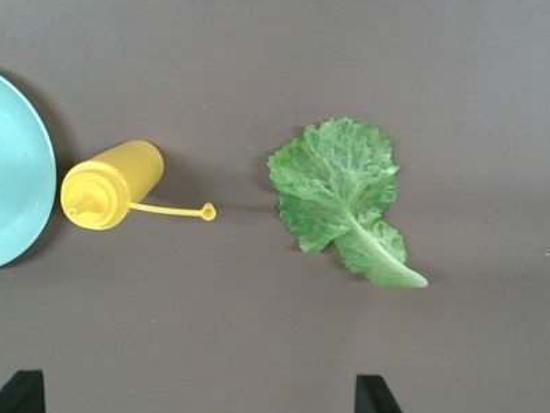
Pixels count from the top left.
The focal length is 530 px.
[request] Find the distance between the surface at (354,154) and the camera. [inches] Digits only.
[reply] 18.7
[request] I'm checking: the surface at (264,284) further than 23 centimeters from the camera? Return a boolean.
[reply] True
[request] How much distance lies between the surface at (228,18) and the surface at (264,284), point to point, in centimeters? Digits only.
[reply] 24.8
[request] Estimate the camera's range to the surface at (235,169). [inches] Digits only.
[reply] 19.2
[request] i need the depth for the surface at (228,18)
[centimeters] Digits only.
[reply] 45.6
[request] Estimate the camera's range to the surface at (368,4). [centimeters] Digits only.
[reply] 45.5
